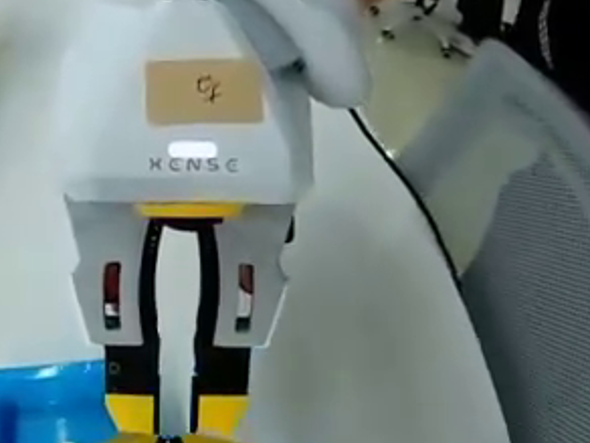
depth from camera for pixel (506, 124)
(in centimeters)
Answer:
35.3 cm
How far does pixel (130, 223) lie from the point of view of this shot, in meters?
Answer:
0.147 m
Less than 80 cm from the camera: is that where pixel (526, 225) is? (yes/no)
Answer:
yes
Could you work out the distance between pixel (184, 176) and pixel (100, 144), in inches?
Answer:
0.8 in
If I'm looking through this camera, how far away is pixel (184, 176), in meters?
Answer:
0.086 m
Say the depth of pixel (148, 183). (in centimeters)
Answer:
8.6 cm
